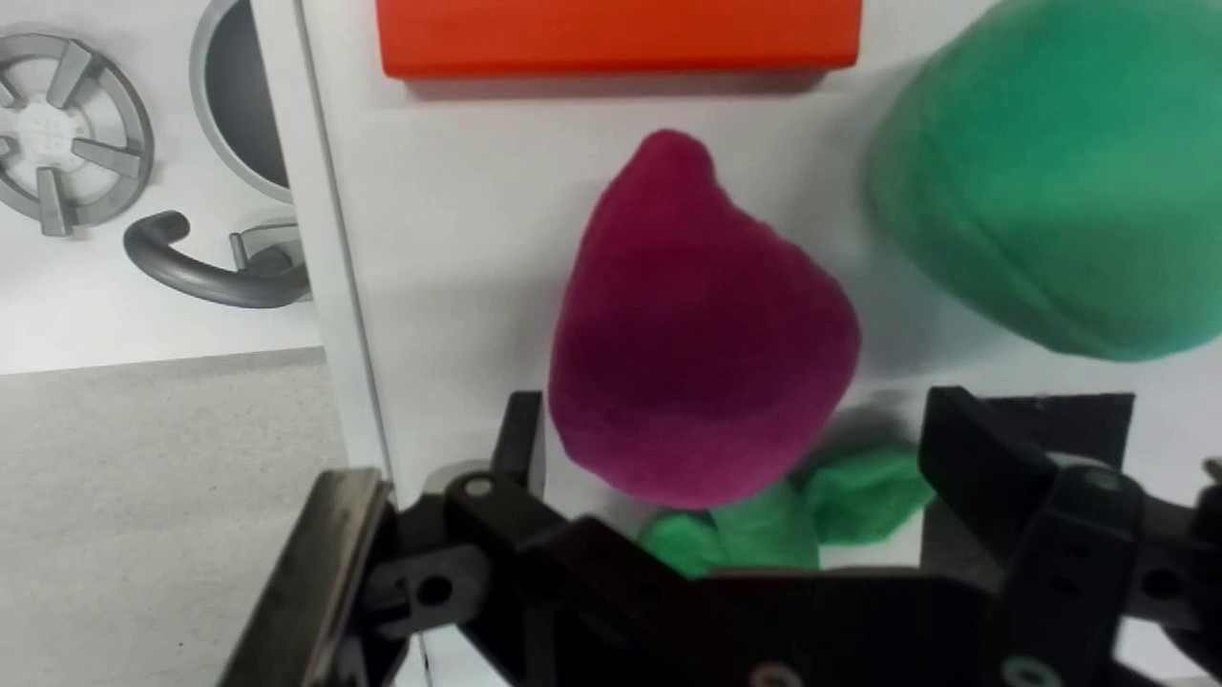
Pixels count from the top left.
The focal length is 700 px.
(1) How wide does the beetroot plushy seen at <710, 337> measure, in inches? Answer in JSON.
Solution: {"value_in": 2.2}
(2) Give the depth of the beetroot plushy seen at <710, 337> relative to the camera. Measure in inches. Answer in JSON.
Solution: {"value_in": 4.8}
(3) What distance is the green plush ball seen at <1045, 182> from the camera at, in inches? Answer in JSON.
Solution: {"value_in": 4.2}
